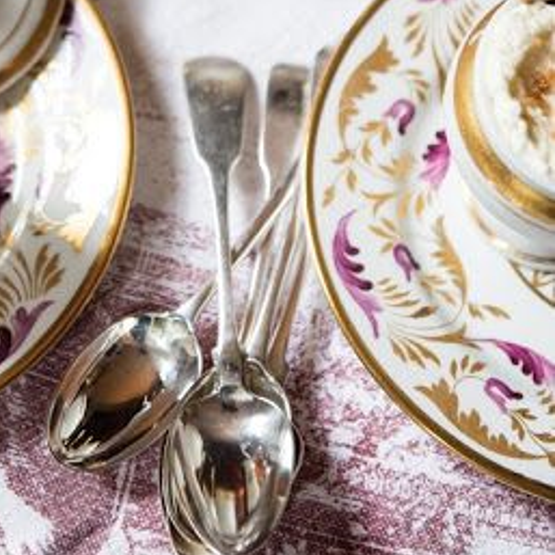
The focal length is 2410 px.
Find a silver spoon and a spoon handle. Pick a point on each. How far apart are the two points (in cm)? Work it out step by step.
Silver spoon: at (240, 435), depth ≈ 61.4 cm
Spoon handle: at (219, 154), depth ≈ 64.9 cm
Gap in the image plane ≈ 6.9 cm
Depth gap = 64.9 - 61.4 = 3.5 cm
Total distance = sqrt(gap in the image plane^2 + depth gap^2) = sqrt(6.9^2 + 3.5^2) = 7.7 cm
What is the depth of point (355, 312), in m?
0.621
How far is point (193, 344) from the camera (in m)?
0.630
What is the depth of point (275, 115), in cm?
66.1
